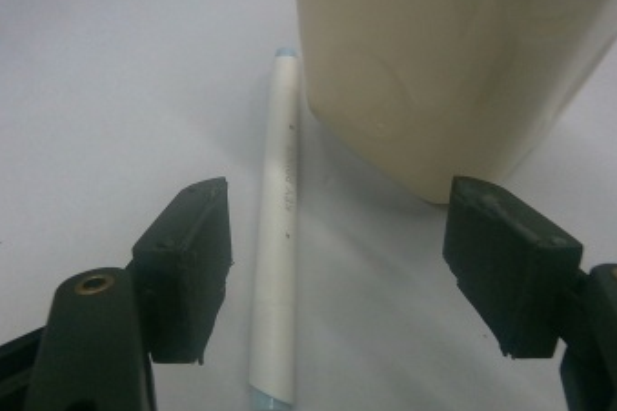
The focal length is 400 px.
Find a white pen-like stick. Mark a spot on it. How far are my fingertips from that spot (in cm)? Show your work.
Where the fingertips would meet: at (341, 239), depth ≈ 11.2 cm
White pen-like stick: at (272, 348), depth ≈ 11.0 cm
Ahead = object depth - fingertip depth = 11.0 - 11.2 = -0.2 cm
Right of the fingertips ≈ -1.9 cm
Down from the fingertips ≈ 3.0 cm
Total distance = √(ahead² + right² + down²) = √((-0.2)² + (-1.9)² + 3.0²) = 3.6 cm
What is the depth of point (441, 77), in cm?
9.4
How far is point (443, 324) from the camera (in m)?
0.121
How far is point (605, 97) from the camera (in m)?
0.167
